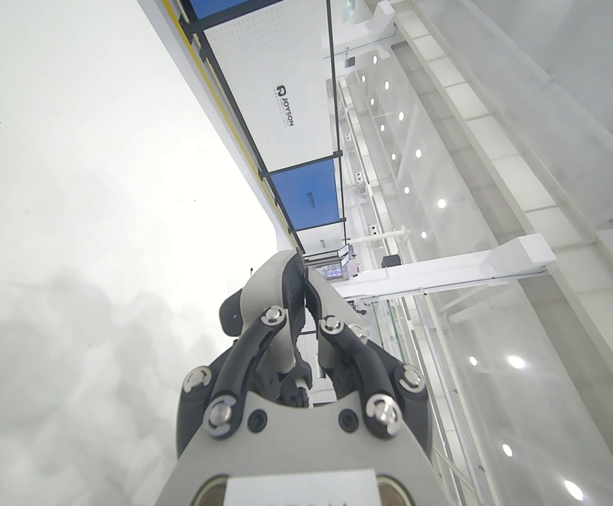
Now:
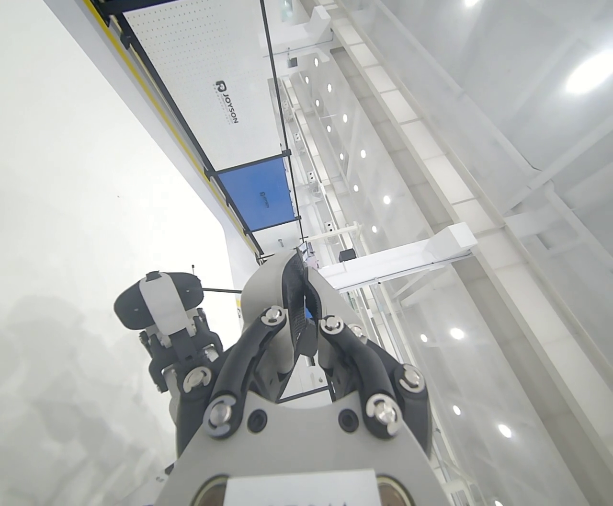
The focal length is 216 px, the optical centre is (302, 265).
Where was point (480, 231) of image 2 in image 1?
[561, 245]
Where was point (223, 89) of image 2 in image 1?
[283, 93]
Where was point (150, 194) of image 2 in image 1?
[216, 196]
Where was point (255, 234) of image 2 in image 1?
[298, 233]
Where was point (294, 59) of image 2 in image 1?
[352, 59]
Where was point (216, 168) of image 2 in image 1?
[269, 169]
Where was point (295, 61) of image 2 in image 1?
[353, 60]
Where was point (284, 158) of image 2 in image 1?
[335, 159]
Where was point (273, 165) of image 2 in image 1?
[323, 166]
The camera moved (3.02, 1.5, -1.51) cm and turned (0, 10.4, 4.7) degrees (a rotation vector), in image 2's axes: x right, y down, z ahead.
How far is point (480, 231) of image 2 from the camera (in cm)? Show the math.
Match in image 1: (561, 245)
Lens distortion: too large to triangulate
Estimated depth ≈ 262.6 cm
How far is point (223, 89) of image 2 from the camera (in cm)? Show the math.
Match in image 1: (283, 93)
Lens distortion: small
With the camera's turn undone = (283, 93) rotated by (0, -10.4, -4.7) degrees = (228, 90)
Disparity in x = 228 - 223 = 5 px, too small to triangulate
Estimated depth ≈ 176.1 cm
